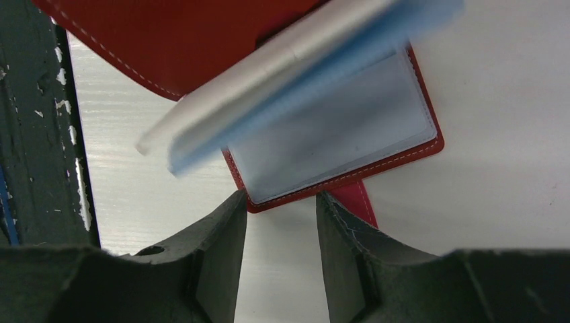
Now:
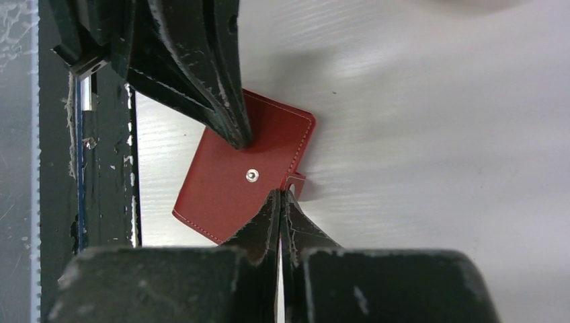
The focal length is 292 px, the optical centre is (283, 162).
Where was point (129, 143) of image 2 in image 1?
[61, 81]
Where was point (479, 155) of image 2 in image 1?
[563, 165]
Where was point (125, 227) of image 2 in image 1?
[70, 197]
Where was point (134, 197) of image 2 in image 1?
[78, 160]
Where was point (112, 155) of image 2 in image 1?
[36, 96]
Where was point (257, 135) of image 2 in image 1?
moved
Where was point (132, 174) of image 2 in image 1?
[71, 128]
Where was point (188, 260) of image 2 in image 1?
on the gripper
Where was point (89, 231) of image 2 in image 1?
[17, 197]
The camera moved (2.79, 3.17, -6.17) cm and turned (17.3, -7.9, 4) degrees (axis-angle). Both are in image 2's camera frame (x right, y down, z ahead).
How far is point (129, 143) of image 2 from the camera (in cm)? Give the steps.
Match in image 1: (61, 81)
Lens distortion: small
With the camera's turn undone = (61, 81) rotated by (-17.3, 7.9, -4) degrees = (122, 187)
Shift in y = 187 − 143 = 44 px
Pixels from centre = 187 − 162 = 25 px
Depth = (focal length × move down − pixels from centre × move ahead) ÷ shift = (292 × 3.17 − 25 × (-6.17)) ÷ 44 = (925.64 − (-154.25)) ÷ 44 = 1079.89 ÷ 44 = 24.5 cm
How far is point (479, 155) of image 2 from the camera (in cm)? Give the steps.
Match in image 1: (563, 165)
Lens distortion: small
With the camera's turn undone = (563, 165) rotated by (-17.3, 7.9, -4) degrees = (671, 239)
Shift in x = 671 − 479 = 192 px
Pixels from centre = 671 − 283 = 388 px
Depth = (focal length × move right − pixels from centre × move ahead) ÷ shift = (292 × 2.79 − 388 × (-6.17)) ÷ 192 = (814.68 − (-2393.96)) ÷ 192 = 3208.64 ÷ 192 = 16.7 cm
